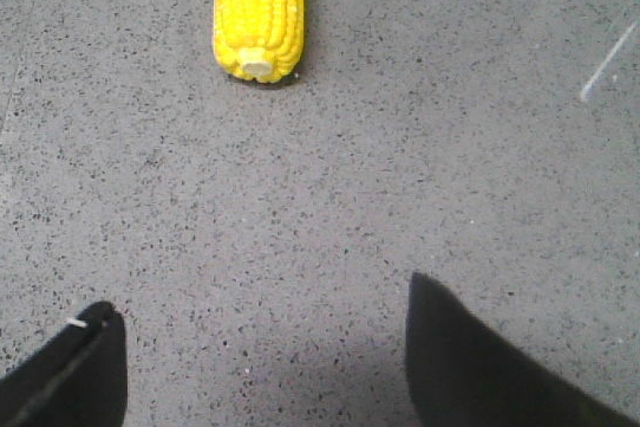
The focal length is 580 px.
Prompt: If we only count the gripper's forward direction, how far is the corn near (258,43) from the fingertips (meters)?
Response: About 0.215 m

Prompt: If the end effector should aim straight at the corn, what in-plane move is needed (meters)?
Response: 0.005 m left and 0.031 m up

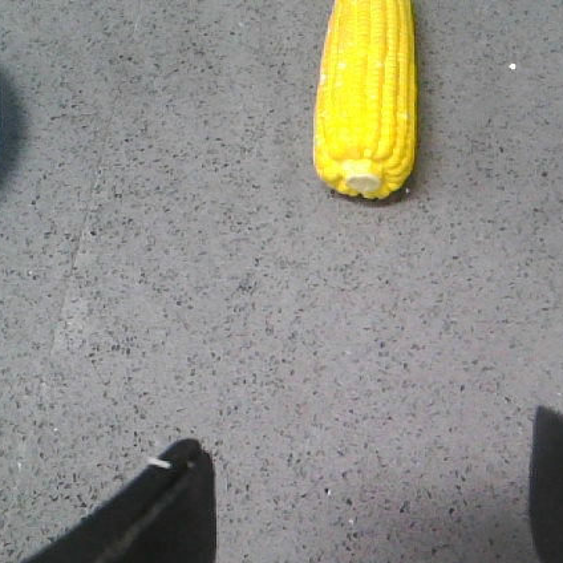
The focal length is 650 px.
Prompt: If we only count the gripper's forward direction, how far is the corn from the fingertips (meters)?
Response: About 0.225 m

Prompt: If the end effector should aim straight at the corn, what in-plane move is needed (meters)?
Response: 0.004 m left and 0.044 m up

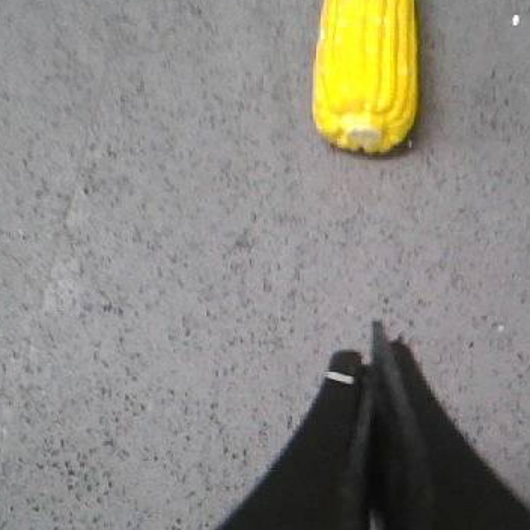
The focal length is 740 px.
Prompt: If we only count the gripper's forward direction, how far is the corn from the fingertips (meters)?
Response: About 0.245 m

